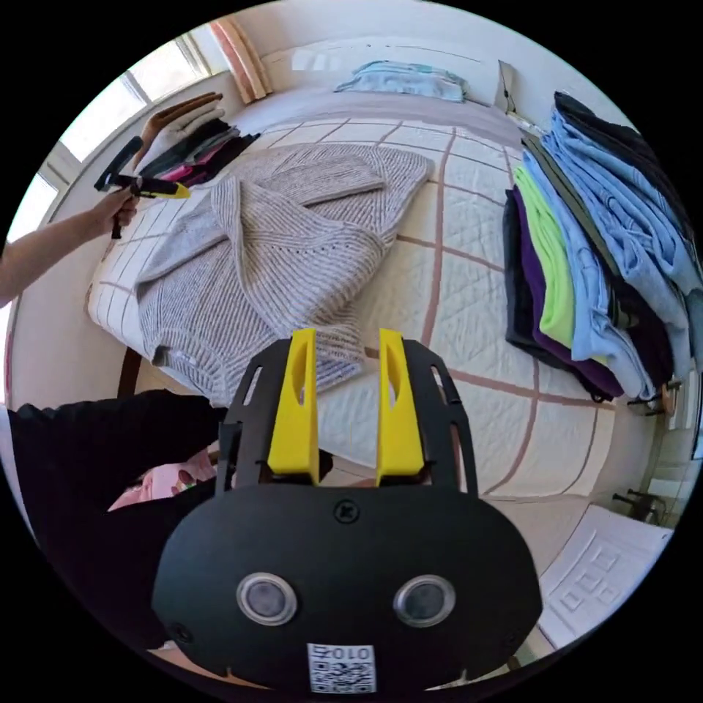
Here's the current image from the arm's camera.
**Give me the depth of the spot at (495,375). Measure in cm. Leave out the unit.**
22.4

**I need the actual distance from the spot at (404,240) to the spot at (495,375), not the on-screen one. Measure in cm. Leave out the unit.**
22.6

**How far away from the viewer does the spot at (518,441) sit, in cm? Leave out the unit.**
20.9

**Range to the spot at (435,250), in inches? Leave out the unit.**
10.3

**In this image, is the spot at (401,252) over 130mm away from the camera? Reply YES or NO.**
YES

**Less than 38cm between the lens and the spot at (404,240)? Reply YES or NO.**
YES

